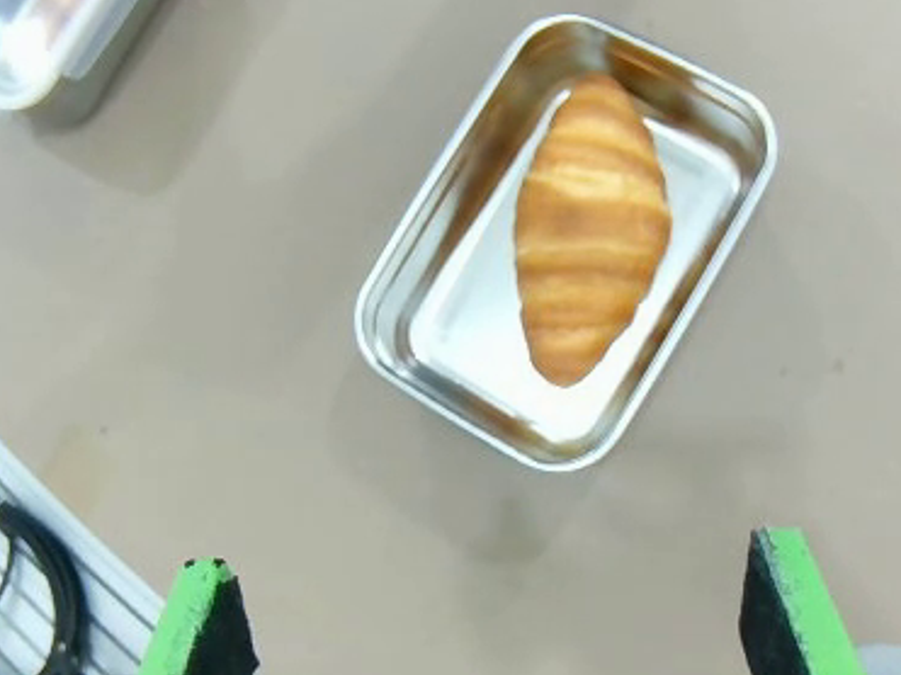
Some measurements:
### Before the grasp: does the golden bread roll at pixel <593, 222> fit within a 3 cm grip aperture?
No.

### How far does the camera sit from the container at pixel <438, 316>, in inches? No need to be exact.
17 in or so.

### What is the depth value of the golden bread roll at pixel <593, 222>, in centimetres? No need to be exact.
It's about 37 cm away.

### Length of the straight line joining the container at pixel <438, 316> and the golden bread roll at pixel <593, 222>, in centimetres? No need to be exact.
10 cm or so.

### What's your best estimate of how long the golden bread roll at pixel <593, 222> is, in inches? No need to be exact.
That's around 5 in.

